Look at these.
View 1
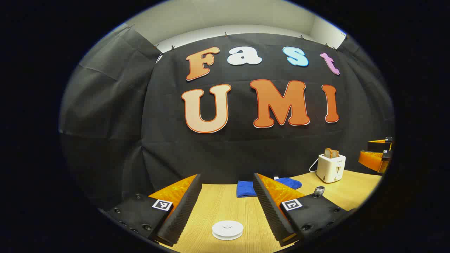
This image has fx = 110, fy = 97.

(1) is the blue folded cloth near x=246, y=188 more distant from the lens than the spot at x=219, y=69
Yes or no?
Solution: No.
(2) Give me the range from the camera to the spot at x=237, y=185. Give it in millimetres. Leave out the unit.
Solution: 546
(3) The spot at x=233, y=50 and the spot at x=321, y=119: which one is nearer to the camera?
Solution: spot at x=321, y=119
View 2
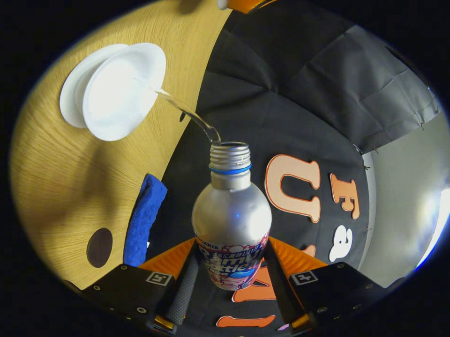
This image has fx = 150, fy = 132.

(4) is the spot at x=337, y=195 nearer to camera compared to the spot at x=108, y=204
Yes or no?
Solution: No.
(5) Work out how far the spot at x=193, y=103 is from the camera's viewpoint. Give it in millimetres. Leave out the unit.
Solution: 569
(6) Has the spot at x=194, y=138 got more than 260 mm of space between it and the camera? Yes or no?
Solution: Yes.
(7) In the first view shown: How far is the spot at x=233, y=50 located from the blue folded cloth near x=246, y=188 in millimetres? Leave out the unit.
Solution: 994
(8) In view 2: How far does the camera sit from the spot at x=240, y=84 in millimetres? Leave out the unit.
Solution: 742
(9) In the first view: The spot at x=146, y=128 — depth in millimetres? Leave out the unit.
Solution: 626
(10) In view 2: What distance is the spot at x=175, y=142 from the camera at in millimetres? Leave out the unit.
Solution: 492
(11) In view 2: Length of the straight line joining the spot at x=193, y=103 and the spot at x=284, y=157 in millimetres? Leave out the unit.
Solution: 459
